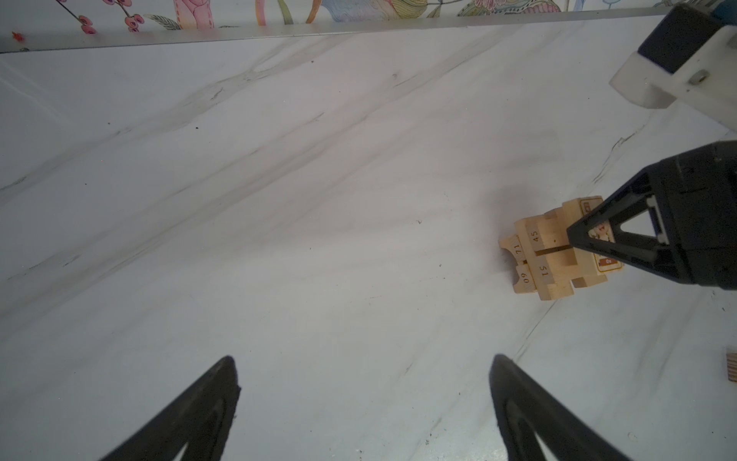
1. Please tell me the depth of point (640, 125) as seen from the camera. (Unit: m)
About 0.384 metres
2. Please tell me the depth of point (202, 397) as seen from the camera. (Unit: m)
About 0.075 metres
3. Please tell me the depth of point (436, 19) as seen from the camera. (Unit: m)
About 0.427 metres
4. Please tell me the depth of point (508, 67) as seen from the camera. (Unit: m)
About 0.391 metres
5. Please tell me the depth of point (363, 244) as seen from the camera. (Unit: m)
About 0.295 metres
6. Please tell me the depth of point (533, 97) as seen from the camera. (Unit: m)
About 0.380 metres
